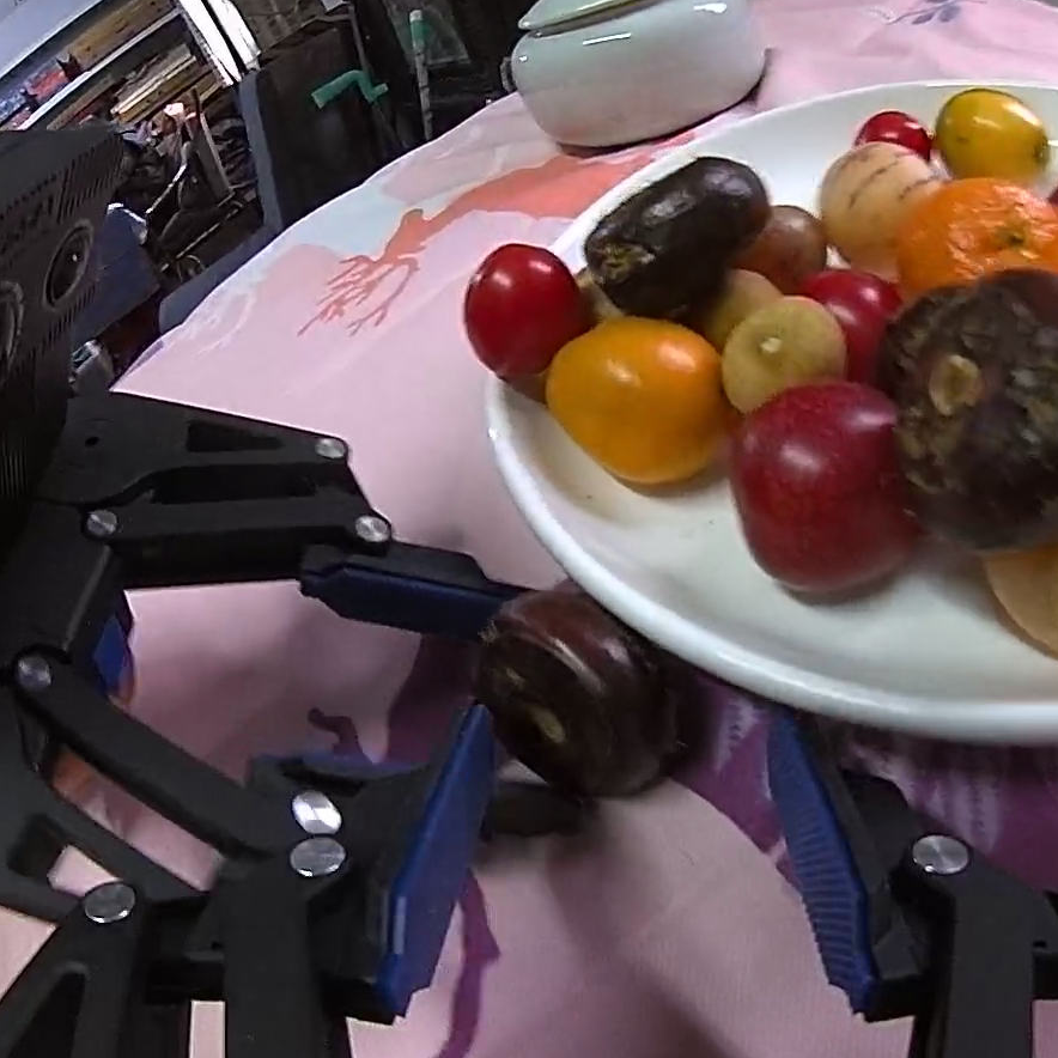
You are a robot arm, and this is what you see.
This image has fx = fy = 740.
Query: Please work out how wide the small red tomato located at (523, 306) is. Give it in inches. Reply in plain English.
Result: Edge to edge, the small red tomato located at (523, 306) spans 1.2 inches.
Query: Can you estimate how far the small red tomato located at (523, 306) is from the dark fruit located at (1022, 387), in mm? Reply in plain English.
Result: The distance of the dark fruit located at (1022, 387) from the small red tomato located at (523, 306) is about 113 millimeters.
